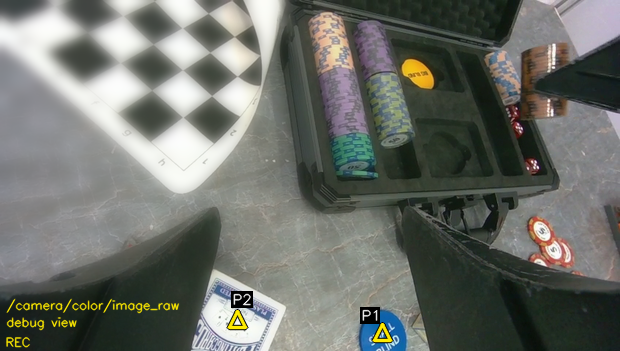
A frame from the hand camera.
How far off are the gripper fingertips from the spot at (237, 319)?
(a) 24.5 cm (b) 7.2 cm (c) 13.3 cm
c
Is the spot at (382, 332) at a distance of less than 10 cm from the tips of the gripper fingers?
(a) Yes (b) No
b
